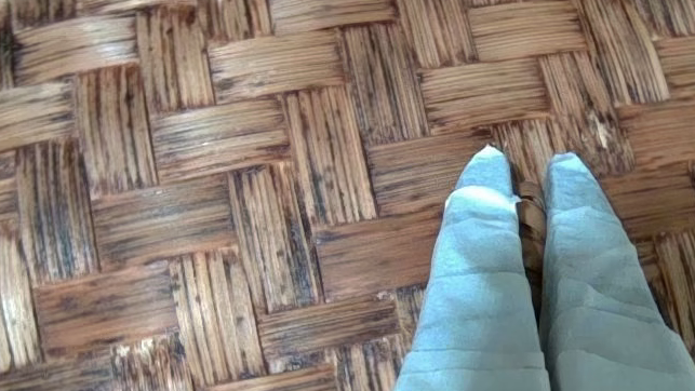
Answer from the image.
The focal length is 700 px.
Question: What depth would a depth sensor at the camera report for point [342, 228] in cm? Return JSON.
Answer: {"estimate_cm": 13.3}

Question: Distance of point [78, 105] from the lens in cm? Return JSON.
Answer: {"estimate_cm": 14.0}

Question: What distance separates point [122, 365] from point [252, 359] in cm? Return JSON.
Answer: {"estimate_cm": 2.2}

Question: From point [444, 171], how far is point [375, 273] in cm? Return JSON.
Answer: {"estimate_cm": 2.4}

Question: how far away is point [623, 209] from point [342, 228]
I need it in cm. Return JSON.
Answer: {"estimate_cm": 5.4}

